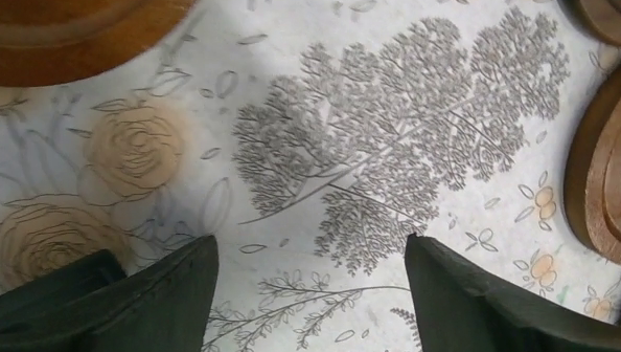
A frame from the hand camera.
What's the range from the camera to pixel column 52, row 9 in centimetres?
Answer:
11.0
For this image, determine the depth of pixel column 520, row 223. I need it in centimetres.
Answer:
19.3
Where along the depth axis is pixel column 225, row 256, counting from the camera in centimetres?
Answer:
15.5
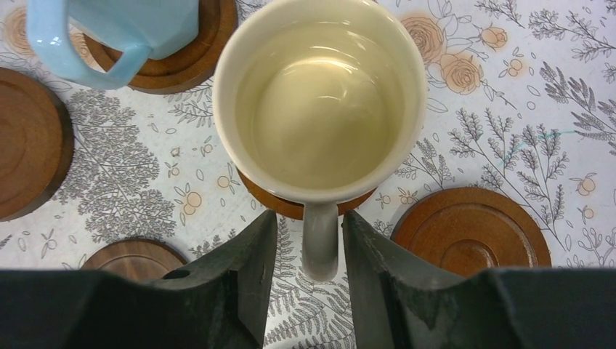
What's the range from the camera to pixel column 280, row 315 in centimetres?
Answer:
21.5
For this image, determine the depth of pixel column 343, row 206. I need it in centimetres.
Answer:
21.0
Where along the depth axis is pixel column 388, row 331, counting from the camera in centimetres?
Answer:
6.1
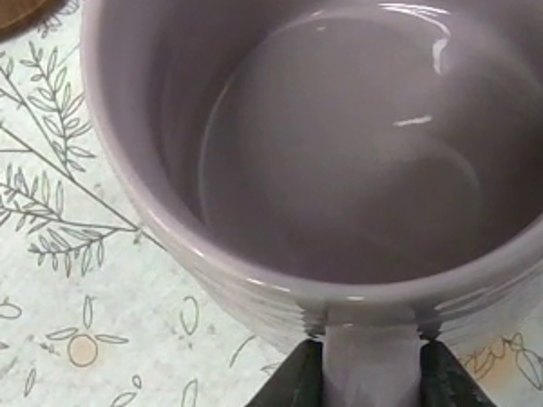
What's the range from the camera to pixel column 176, row 44 in centimetres?
Answer:
15.3
For this image, determine the depth of pixel column 464, row 0. I need it in centimetres.
Answer:
16.0
Where along the depth axis is pixel column 279, row 295, counting from the camera in centimetres?
Answer:
11.6
